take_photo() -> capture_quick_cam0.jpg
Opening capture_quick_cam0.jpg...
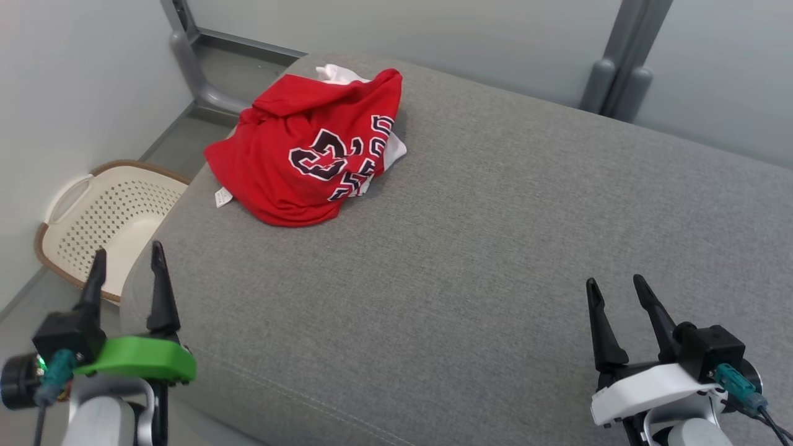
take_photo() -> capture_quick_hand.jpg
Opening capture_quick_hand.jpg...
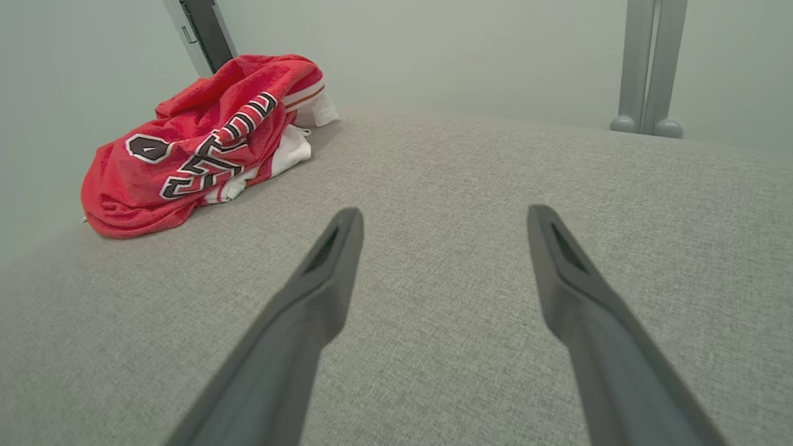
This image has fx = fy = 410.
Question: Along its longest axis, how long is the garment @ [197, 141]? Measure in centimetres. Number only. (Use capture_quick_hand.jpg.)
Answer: 25.1

